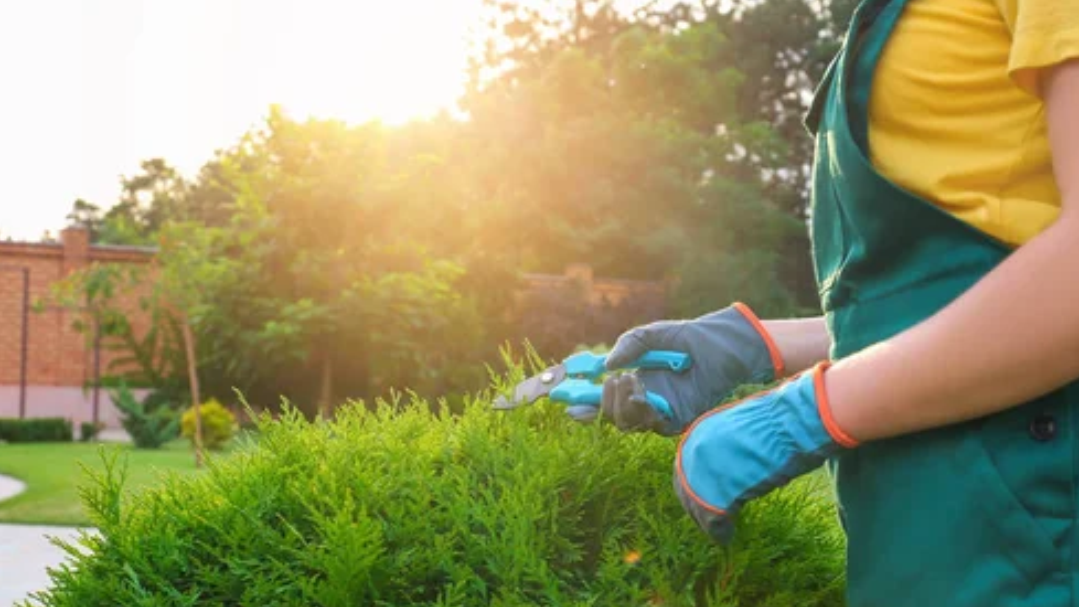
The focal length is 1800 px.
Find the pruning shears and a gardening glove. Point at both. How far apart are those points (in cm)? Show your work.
Pruning shears: at (588, 380), depth ≈ 187.3 cm
Gardening glove: at (689, 389), depth ≈ 176.3 cm
Difference across the image ≈ 9.6 cm
Depth difference = 187.3 - 176.3 = 11.0 cm
Distance = √(difference across the image² + depth difference²) = √(9.6² + 11.0²) = 14.6 cm
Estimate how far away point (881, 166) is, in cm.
146.0
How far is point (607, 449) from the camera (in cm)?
181.8
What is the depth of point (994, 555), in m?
1.385
